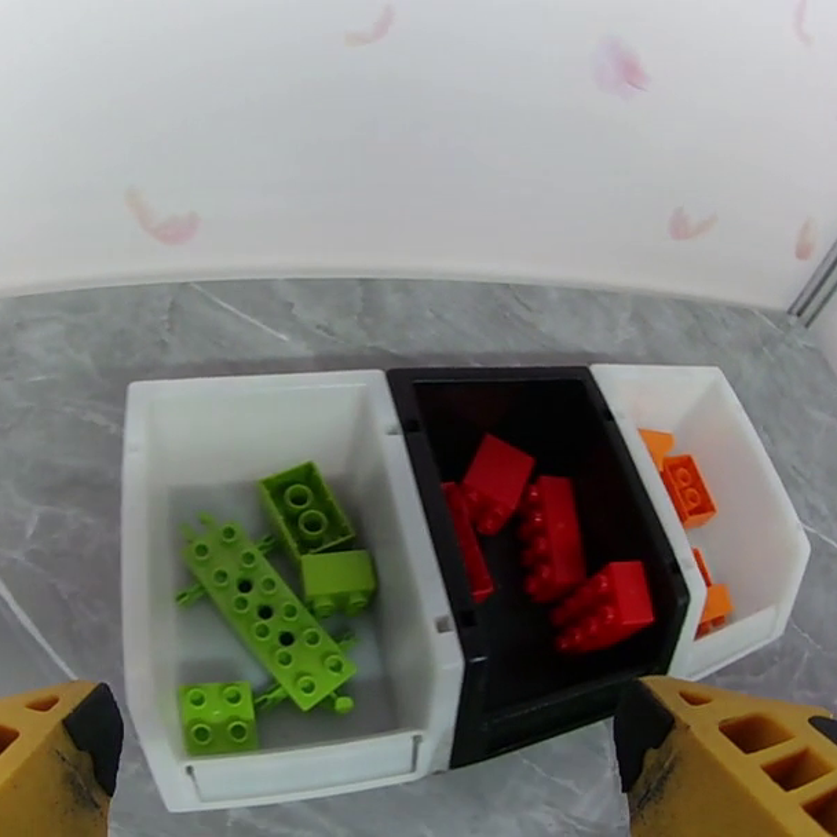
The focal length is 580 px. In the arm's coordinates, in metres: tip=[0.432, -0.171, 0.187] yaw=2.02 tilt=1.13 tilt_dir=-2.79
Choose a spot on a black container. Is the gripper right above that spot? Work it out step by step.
Black container: pixel (504, 708)
Spot straight below the gripper: (307, 767)
Gap right in the image ≈ 0.084 m
Gap up in the image ≈ 0.025 m
Image right, in the arm's axes = (cos(yaw), sin(yaw)) = (cos(2.02), sin(2.02)) = (-0.434, 0.901)
Image up, in the arm's axes = (-sin(yaw), cos(yaw)) = (-0.901, -0.434)
Move = gap right × image right + gap up × image up = 0.084 × (-0.434, 0.901) + 0.025 × (-0.901, -0.434) = (-0.059, 0.065) m
Goal = tip + move = (0.432, -0.171) + (-0.059, 0.065) = (0.373, -0.106) m
Distance to move = √((-0.059)² + 0.065²) = 0.088 m
Lined up (within 0.02 m)? 0.088 ≥ 0.02, so no
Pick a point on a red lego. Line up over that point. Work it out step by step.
Red lego: pixel (607, 609)
Spot straight below the gripper: (307, 767)
Gap right in the image ≈ 0.133 m
Gap up in the image ≈ 0.066 m
Image right, in the arm's axes = (cos(yaw), sin(yaw)) = (cos(2.02), sin(2.02)) = (-0.434, 0.901)
Image up, in the arm's axes = (-sin(yaw), cos(yaw)) = (-0.901, -0.434)
Move = gap right × image right + gap up × image up = 0.133 × (-0.434, 0.901) + 0.066 × (-0.901, -0.434) = (-0.117, 0.091) m
Goal = tip + move = (0.432, -0.171) + (-0.117, 0.091) = (0.315, -0.080) m
Distance to move = √((-0.117)² + 0.091²) = 0.148 m
Lined up to begin with (within 0.02 m)? 0.148 ≥ 0.02, so no
